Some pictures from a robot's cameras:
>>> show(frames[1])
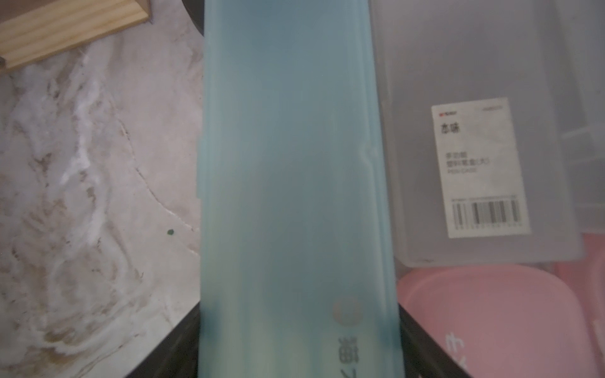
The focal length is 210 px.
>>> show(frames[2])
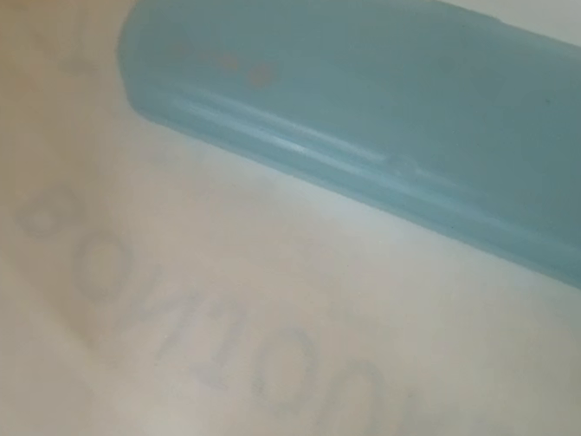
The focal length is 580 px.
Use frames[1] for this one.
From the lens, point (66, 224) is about 14 cm away.
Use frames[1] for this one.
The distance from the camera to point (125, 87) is 15 cm.
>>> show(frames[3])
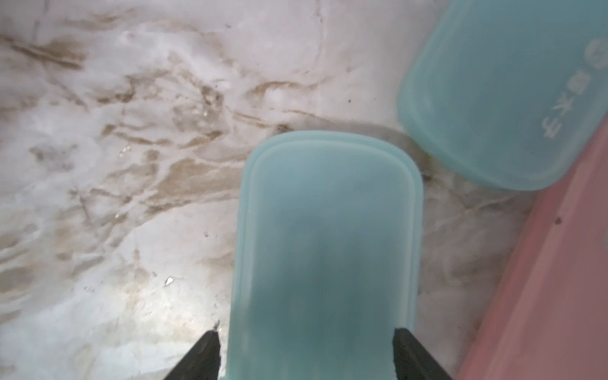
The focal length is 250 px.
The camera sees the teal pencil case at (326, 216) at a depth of 11 cm.
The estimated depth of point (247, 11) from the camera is 12 cm.
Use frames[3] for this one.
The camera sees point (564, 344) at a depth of 12 cm.
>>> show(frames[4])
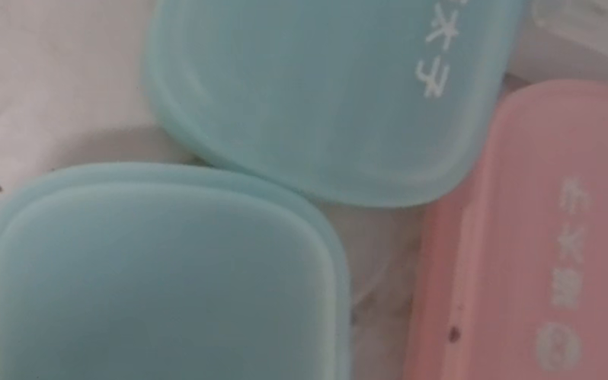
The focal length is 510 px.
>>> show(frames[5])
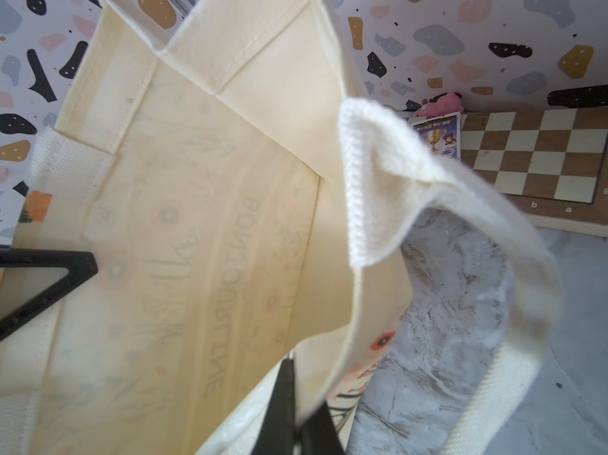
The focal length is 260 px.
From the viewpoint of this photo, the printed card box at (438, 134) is 33 cm away.
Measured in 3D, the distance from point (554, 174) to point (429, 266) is 15 cm.
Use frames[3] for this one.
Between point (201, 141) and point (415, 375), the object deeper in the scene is point (201, 141).
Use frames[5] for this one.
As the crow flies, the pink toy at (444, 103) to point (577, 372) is 33 cm.
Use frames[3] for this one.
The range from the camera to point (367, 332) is 11 cm.
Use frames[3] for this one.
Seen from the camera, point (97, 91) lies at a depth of 12 cm.
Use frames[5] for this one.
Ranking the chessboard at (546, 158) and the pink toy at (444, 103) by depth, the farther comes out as the pink toy.
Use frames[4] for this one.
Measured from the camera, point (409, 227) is 14 cm away.
